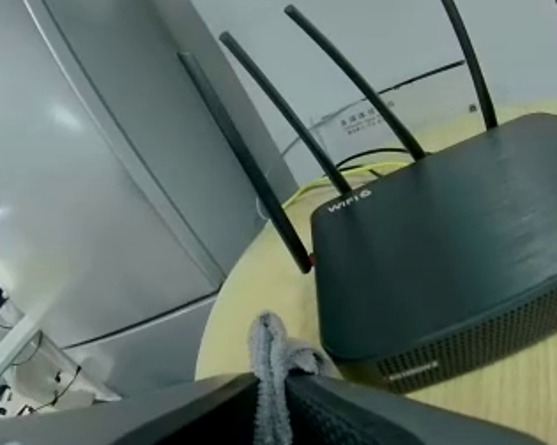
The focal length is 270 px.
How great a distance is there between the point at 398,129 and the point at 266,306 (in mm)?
191

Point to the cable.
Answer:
(356,170)

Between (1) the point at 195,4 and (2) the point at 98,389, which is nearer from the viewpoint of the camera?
(1) the point at 195,4

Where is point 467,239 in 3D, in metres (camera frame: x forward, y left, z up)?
(0.111, -0.090, -0.007)

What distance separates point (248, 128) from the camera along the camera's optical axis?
0.702 metres

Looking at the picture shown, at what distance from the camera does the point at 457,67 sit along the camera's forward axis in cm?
36.1

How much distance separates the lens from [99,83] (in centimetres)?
28.6

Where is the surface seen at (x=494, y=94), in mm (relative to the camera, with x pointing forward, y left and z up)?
(367, -369, 228)

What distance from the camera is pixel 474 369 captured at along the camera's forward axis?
0.302 ft

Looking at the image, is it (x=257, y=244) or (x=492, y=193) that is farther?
(x=257, y=244)

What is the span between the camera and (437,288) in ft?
0.326

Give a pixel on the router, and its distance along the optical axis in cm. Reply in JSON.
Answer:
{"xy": [511, 241], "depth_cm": 9.5}

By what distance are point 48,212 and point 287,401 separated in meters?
0.398

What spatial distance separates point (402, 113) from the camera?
1.373 feet

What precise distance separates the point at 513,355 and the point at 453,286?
4.6 cm

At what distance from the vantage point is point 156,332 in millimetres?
376

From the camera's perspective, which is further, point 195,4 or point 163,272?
point 195,4

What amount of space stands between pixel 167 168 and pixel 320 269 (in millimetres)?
301

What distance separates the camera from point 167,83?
482 millimetres
